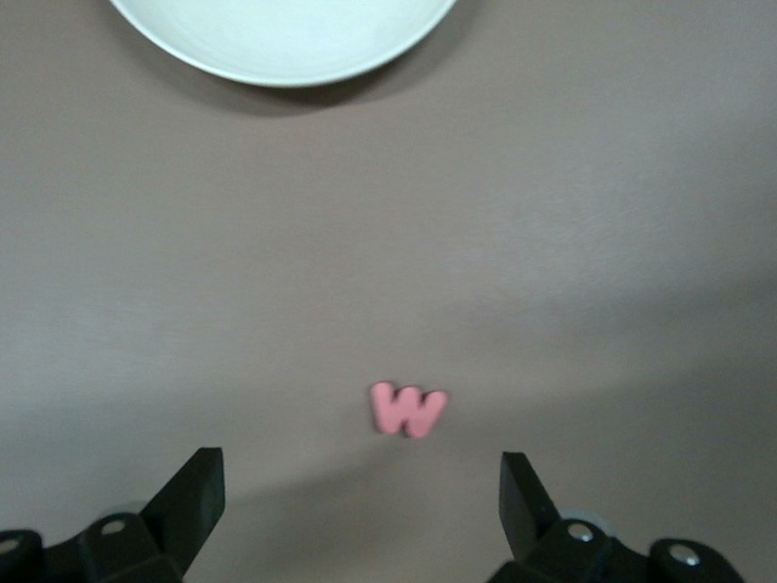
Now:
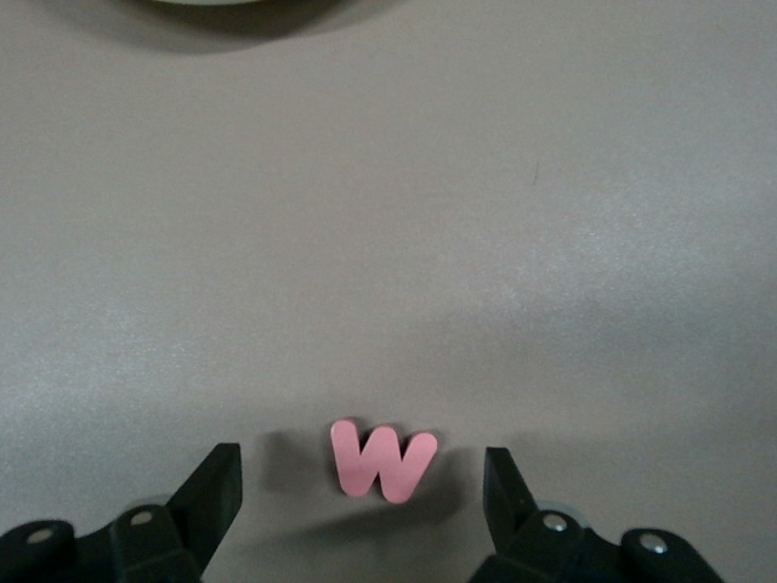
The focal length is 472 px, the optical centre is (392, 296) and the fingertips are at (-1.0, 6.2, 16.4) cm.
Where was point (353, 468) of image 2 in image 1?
[387, 415]
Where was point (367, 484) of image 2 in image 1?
[396, 425]
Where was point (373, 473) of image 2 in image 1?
[400, 418]
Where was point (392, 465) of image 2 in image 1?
[414, 413]
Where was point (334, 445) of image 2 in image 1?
[373, 399]
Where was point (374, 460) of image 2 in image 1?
[401, 410]
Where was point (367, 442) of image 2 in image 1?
[396, 397]
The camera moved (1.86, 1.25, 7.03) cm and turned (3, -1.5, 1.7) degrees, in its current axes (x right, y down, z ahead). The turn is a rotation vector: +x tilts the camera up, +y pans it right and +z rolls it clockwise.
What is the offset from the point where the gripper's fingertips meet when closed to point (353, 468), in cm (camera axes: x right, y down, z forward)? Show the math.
In image 1: (387, 415)
Lens distortion: small
Corrected for the turn = (387, 415) rotated by (-3, 1.5, -1.7) degrees = (403, 442)
Shift in x = 403 − 353 = 50 px
Pixels from centre = 403 − 392 = 11 px
Depth = (focal length × move right − pixels from centre × move ahead) / shift = (472 × 1.86 − 11 × 7.03) / 50 = (877.92 − 77.33) / 50 = 800.59 / 50 = 16.0 cm
Right of the camera = (x − centre x) × depth / focal length = (353 − 392) × 16.0 / 472 = -1.3 cm
Down from the camera = (y − centre y) × depth / focal length = (468 − 296) × 16.0 / 472 = 5.8 cm
From the fingertips = (right, down, depth) − fingertips = (-1.3, 5.8, 16.0) − (-1.0, 6.2, 16.4) = (-0.3, -0.4, -0.4) cm
Would closing now pinch that exact spot? yes
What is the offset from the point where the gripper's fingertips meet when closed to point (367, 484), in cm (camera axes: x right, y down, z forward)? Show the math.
In image 1: (396, 425)
Lens distortion: small
Corrected for the turn = (396, 425) rotated by (-3, 1.5, -1.7) degrees = (413, 452)
Shift in x = 413 − 367 = 46 px
Pixels from centre = 413 − 392 = 21 px
Depth = (focal length × move right − pixels from centre × move ahead) / shift = (472 × 1.86 − 21 × 7.03) / 46 = (877.92 − 147.63) / 46 = 730.29 / 46 = 15.9 cm
Right of the camera = (x − centre x) × depth / focal length = (367 − 392) × 15.9 / 472 = -0.8 cm
Down from the camera = (y − centre y) × depth / focal length = (484 − 296) × 15.9 / 472 = 6.3 cm
From the fingertips = (right, down, depth) − fingertips = (-0.8, 6.3, 15.9) − (-1.0, 6.2, 16.4) = (0.2, 0.1, -0.5) cm
Would closing now pinch that exact spot? yes
